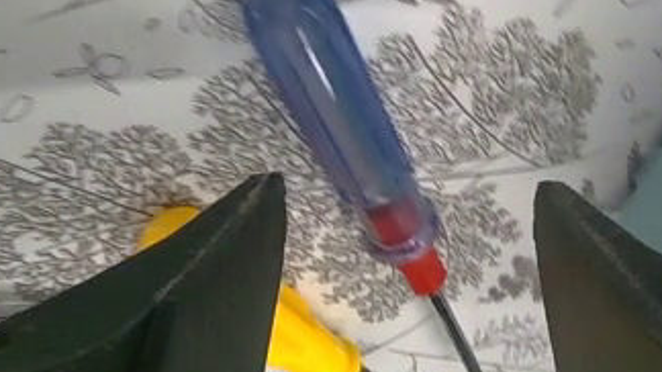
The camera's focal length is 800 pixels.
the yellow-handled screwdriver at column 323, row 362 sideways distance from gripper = left: 2.3cm
